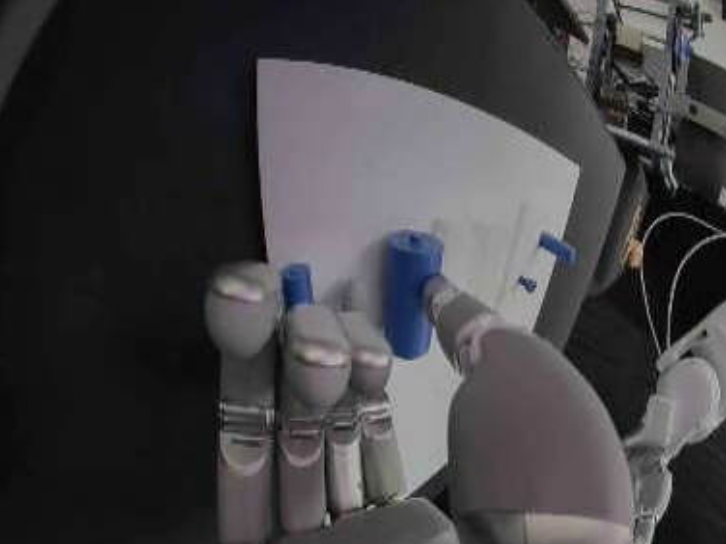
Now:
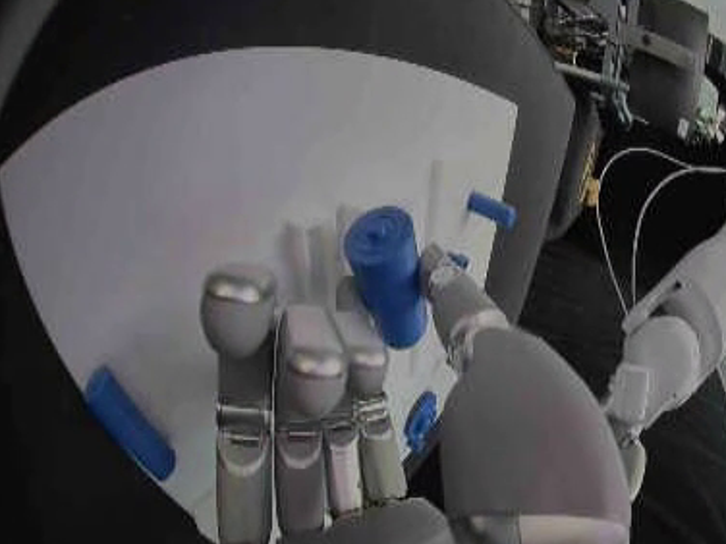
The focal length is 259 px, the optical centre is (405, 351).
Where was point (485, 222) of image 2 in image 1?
[547, 256]
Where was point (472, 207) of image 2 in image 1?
[540, 241]
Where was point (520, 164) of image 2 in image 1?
[575, 215]
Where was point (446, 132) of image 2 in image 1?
[529, 179]
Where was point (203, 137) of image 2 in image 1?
[398, 136]
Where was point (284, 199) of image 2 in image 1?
[433, 197]
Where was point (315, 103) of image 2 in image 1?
[460, 139]
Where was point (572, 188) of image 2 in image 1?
[617, 246]
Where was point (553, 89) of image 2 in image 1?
[604, 148]
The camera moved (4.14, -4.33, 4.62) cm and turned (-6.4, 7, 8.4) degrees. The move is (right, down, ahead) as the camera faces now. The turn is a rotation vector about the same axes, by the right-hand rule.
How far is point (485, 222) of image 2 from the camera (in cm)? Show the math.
Match in image 1: (547, 256)
Lens distortion: too large to triangulate
Depth ≈ 27.0 cm
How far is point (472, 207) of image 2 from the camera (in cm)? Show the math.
Match in image 1: (540, 241)
Lens distortion: too large to triangulate
Depth ≈ 21.5 cm
